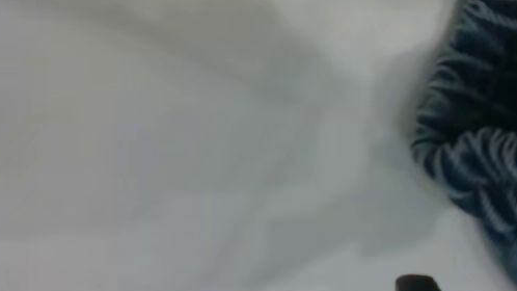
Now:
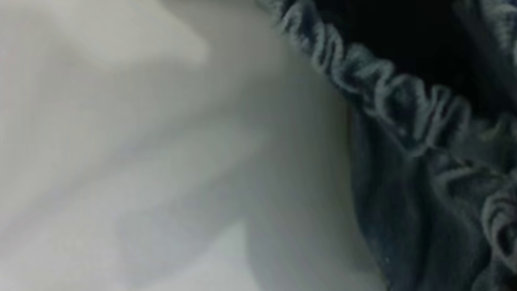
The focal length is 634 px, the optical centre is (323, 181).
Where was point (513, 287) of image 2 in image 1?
on the gripper
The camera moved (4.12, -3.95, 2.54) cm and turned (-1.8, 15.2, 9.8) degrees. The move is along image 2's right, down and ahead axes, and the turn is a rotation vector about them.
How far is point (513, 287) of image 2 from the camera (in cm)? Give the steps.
Match in image 1: it moves with the camera, so can't triangulate
Depth by eye ≈ 11.4 cm
